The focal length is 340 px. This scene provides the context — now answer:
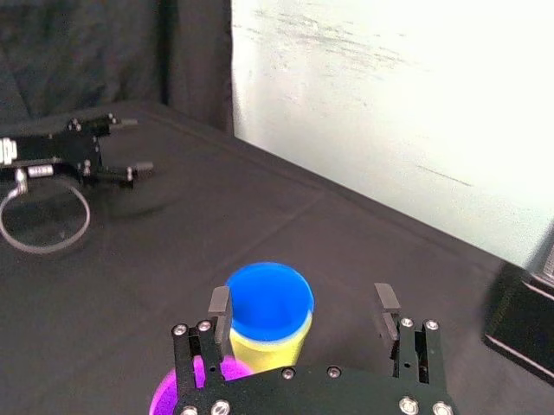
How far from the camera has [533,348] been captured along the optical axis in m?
0.29

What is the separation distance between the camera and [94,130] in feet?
1.33

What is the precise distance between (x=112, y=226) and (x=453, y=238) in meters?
0.45

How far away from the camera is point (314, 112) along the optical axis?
0.87 m

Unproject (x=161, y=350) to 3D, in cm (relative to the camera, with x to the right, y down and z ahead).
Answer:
(-10.7, 12.4, 30.4)

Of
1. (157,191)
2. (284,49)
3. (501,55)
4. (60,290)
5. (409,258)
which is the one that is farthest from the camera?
(284,49)

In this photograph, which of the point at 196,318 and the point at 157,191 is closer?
the point at 196,318

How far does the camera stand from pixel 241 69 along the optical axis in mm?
986

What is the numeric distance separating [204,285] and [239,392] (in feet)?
0.86

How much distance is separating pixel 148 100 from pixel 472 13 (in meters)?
0.70

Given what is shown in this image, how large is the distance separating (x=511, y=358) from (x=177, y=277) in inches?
13.36

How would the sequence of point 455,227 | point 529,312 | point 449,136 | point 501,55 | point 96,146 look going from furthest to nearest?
point 455,227 → point 449,136 → point 501,55 → point 96,146 → point 529,312

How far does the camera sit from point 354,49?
0.73 metres

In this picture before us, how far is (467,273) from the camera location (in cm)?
40.6

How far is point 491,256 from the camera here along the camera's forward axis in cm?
43.2

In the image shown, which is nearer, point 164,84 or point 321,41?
point 321,41

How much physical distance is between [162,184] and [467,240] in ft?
2.04

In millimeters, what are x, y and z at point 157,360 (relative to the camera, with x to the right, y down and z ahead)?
(-107, 129, 296)

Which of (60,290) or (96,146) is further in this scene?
(96,146)

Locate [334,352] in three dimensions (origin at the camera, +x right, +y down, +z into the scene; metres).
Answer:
(0.050, 0.129, 0.313)

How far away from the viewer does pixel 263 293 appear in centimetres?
27.3

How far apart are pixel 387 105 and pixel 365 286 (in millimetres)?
483

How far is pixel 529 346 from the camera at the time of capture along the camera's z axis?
29.7cm
